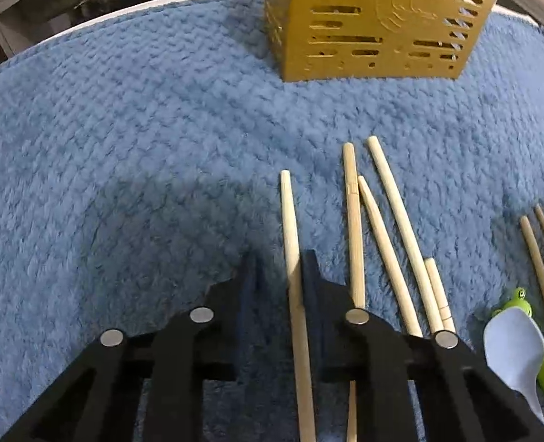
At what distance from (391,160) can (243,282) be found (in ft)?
0.349

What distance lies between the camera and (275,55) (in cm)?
18.1

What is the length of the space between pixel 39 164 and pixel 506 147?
0.326 meters

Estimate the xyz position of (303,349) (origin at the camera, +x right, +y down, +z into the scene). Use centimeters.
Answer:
(1.2, 5.3, 11.2)

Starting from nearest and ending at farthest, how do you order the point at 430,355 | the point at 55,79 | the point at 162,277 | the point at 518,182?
the point at 430,355 → the point at 162,277 → the point at 518,182 → the point at 55,79

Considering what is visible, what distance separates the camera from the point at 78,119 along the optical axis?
0.533ft

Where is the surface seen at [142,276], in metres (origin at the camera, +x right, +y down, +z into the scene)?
(-0.059, 0.027, 0.125)

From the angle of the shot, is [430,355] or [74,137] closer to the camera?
[430,355]

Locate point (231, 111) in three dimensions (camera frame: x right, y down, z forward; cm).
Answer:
(-2.4, -6.4, 16.3)

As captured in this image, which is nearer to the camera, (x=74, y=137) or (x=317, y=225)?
(x=317, y=225)

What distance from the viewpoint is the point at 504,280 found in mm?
122

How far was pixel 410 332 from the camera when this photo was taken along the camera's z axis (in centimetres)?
11.3

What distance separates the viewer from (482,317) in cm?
11.6

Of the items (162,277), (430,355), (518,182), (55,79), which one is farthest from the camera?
(55,79)

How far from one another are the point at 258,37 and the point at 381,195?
15.5cm

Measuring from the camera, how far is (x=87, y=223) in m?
0.134

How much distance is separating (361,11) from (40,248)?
0.227 meters

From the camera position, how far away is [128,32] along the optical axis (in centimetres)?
20.6

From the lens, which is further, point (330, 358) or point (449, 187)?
point (449, 187)

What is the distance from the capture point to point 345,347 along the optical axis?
7.4cm

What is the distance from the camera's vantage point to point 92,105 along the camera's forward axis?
0.167 meters

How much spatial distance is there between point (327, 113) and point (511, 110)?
0.578 ft

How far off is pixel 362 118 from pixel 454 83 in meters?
0.107
